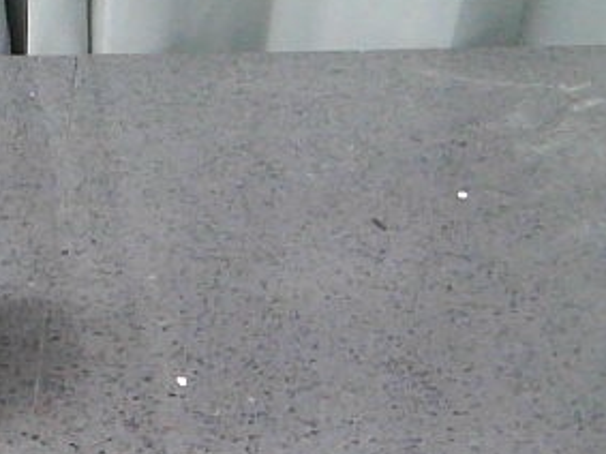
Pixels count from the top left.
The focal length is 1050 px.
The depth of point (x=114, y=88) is 25.6 inches.
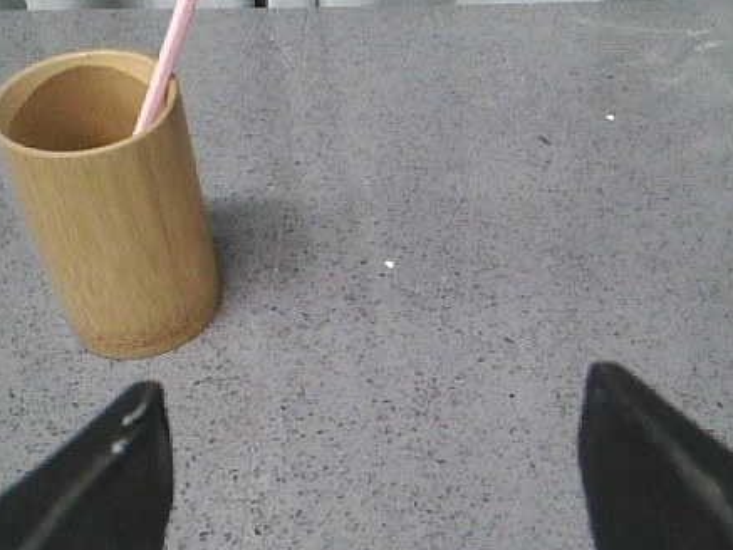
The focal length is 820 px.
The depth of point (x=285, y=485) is 14.4 inches.
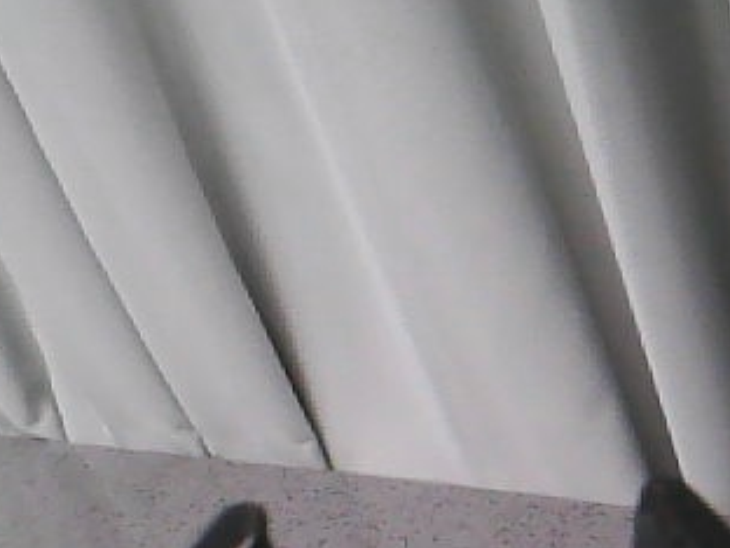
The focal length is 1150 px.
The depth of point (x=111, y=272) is 25.4 inches.
